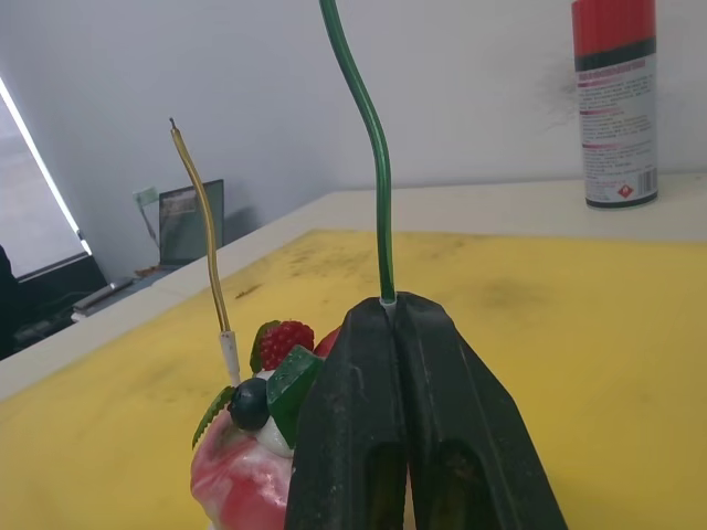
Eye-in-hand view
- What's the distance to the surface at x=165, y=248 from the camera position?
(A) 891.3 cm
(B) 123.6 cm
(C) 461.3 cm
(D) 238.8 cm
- B
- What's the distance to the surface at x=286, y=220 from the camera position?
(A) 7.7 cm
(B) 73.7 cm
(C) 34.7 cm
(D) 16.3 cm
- B
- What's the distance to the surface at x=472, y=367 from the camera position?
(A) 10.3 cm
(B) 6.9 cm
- B
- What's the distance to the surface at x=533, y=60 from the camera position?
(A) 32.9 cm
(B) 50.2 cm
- B
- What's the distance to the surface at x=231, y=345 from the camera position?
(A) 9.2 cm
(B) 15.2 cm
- B
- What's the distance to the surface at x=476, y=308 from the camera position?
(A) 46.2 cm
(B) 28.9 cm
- B
